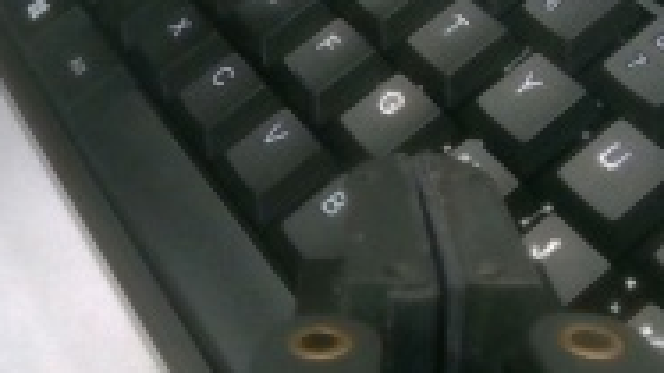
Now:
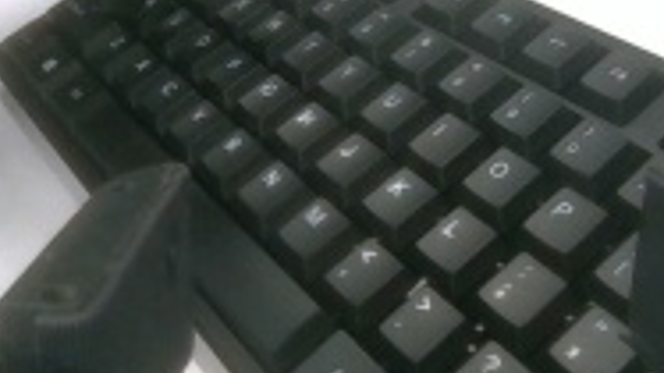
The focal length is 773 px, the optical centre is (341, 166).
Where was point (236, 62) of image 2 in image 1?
[332, 39]
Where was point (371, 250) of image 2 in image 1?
out of view
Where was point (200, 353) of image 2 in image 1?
out of view
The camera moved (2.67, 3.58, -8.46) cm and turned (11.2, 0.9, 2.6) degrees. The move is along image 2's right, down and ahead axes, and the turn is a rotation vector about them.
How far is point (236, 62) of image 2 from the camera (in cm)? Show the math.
Match in image 1: (332, 39)
Lens distortion: small
Corrected for the turn = (332, 39) rotated by (-11.2, -0.9, -2.6) degrees = (318, 192)
Shift in y = 192 − 62 = 130 px
Pixels from centre = 192 − 166 = 26 px
Depth = (focal length × move down − pixels from centre × move ahead) ÷ shift = (773 × 3.58 − 26 × (-8.46)) ÷ 130 = (2767.34 − (-219.96)) ÷ 130 = 2987.3 ÷ 130 = 23.0 cm
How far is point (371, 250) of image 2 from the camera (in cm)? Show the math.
Match in image 1: out of view, so can't triangulate
Depth by eye ≈ 17.1 cm
